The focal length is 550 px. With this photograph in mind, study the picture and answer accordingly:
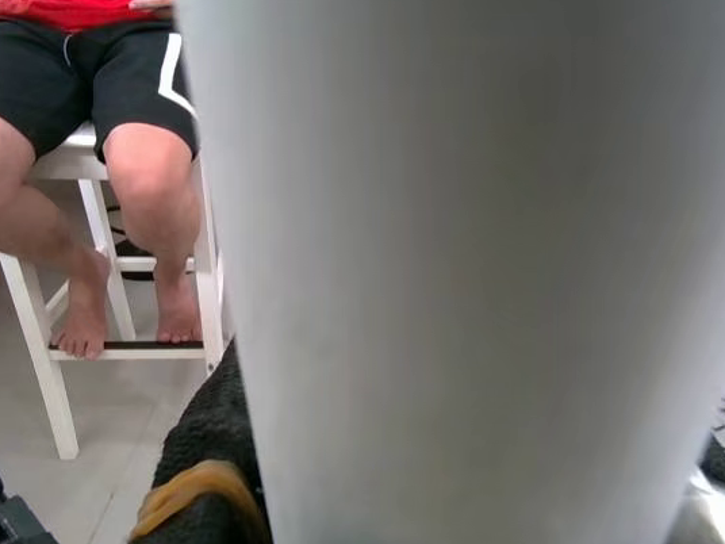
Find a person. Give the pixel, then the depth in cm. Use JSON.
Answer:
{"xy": [81, 111], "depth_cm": 86.0}

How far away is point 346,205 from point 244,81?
0.56 inches

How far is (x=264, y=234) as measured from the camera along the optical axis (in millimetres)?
54

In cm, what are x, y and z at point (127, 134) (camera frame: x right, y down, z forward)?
(-33.7, -19.7, 78.2)

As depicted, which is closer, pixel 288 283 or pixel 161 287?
pixel 288 283

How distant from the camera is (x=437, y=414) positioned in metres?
0.06

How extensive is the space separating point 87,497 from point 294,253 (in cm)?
116.6

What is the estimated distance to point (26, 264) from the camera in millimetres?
929

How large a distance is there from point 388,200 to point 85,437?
4.193ft

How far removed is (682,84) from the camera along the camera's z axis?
0.04 meters

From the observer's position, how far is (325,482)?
62 mm

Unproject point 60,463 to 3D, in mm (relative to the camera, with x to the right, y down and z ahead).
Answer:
(-597, 379, 1076)

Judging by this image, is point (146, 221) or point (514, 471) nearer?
point (514, 471)

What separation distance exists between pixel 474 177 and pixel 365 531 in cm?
4.3

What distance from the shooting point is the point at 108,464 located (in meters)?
1.08

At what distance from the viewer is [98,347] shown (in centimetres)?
101.2

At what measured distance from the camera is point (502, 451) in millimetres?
56

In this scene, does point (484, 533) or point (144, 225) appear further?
point (144, 225)
